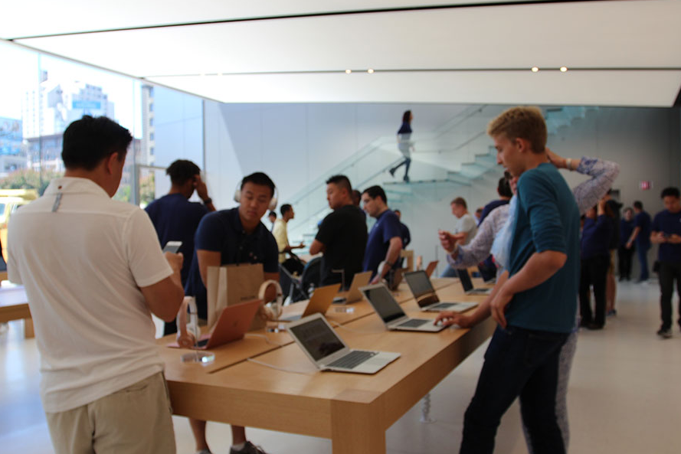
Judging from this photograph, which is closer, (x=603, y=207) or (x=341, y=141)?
(x=603, y=207)

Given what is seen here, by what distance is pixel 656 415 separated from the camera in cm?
360

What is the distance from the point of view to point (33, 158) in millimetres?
8756

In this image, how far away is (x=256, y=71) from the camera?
7203 mm

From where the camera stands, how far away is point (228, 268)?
2.30m

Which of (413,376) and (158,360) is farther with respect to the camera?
(413,376)

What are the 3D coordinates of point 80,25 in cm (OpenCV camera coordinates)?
(-238, -185, 521)

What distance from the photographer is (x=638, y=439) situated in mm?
3194

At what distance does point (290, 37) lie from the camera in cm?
572

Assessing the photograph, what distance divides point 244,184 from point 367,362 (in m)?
1.14

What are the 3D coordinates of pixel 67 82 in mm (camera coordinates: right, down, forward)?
(-4462, -2367, 9264)

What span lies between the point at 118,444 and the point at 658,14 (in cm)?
517

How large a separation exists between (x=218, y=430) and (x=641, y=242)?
10075 millimetres

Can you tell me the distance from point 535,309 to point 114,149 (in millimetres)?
1404

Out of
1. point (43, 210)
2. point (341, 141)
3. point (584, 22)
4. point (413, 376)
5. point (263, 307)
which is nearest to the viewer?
point (43, 210)

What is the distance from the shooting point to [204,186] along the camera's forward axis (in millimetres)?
3384

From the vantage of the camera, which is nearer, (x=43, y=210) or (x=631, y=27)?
(x=43, y=210)

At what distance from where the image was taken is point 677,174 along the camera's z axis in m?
11.1

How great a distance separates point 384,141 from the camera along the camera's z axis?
38.8 ft

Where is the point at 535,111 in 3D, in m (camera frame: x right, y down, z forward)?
(0.68, -0.40, 2.03)

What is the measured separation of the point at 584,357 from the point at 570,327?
11.8 ft

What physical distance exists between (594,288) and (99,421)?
6232 mm

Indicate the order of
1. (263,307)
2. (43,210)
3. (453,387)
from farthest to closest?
(453,387) → (263,307) → (43,210)
